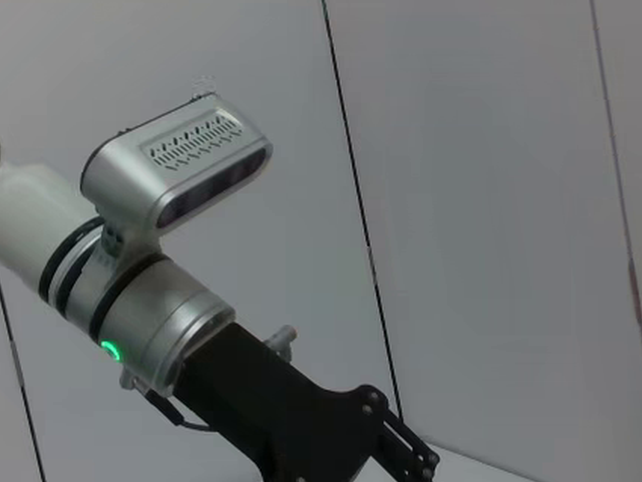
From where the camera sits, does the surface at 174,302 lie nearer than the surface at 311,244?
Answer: yes
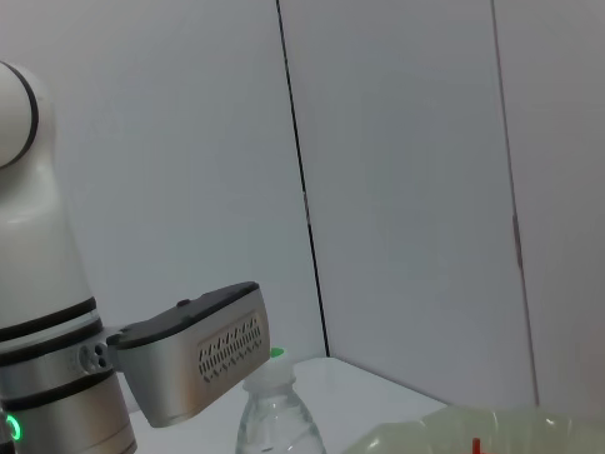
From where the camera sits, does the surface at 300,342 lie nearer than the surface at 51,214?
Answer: no
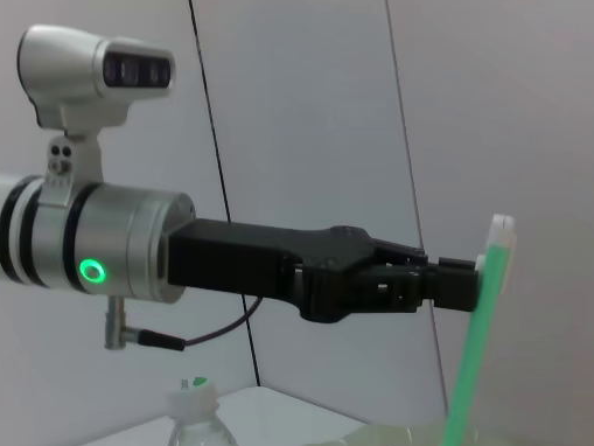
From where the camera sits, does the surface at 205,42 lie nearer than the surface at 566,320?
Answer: no
